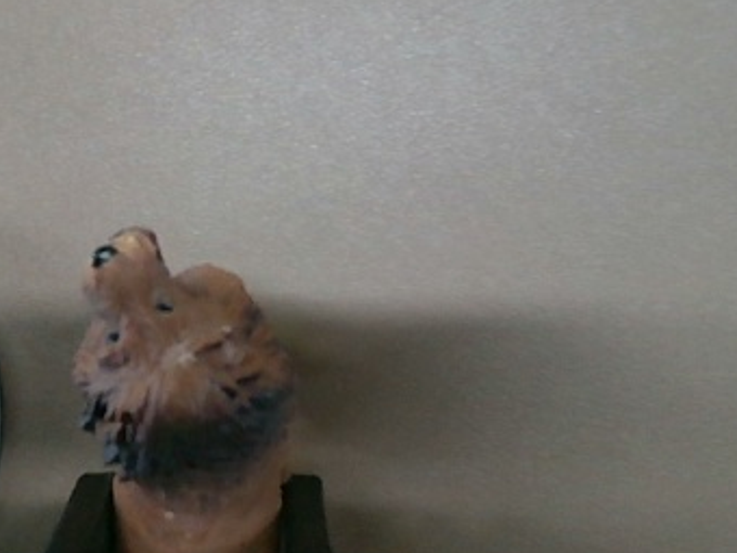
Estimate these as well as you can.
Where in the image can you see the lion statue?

[183, 428]

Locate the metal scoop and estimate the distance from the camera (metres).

no metal scoop visible

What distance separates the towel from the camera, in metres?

not found

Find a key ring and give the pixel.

no key ring in this image

